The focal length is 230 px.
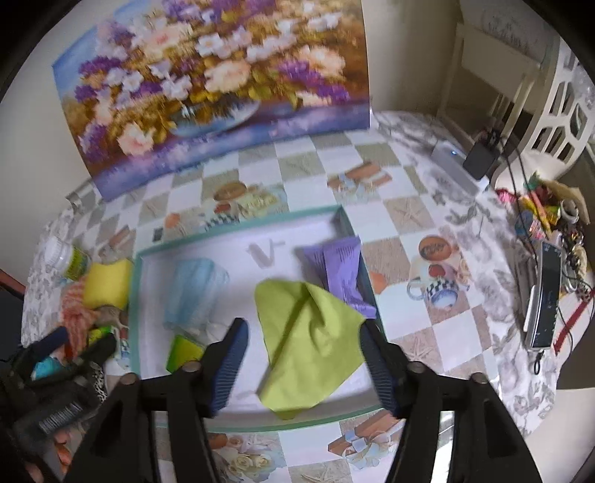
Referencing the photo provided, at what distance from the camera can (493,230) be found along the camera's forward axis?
276mm

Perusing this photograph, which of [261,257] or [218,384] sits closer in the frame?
[218,384]

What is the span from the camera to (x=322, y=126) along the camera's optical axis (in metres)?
0.365

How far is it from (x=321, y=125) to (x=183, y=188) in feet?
0.895

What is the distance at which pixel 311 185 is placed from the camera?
0.323m

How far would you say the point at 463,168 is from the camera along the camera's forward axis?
0.974ft

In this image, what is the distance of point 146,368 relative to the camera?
0.731 feet

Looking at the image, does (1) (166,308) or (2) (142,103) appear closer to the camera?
(1) (166,308)

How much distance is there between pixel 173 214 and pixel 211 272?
0.508 feet

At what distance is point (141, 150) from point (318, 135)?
34.2 centimetres

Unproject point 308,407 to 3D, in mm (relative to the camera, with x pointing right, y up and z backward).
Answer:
(7, -150, -201)

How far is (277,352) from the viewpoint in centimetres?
22.9

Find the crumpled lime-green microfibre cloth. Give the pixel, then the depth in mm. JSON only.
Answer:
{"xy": [309, 342], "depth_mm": 223}

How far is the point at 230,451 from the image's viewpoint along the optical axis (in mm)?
184

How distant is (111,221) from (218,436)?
1.416ft

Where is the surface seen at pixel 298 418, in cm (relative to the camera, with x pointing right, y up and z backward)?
(-0.3, -16.5, -19.9)

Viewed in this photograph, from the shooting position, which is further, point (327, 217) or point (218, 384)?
point (327, 217)

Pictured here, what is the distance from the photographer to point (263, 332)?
0.239 metres
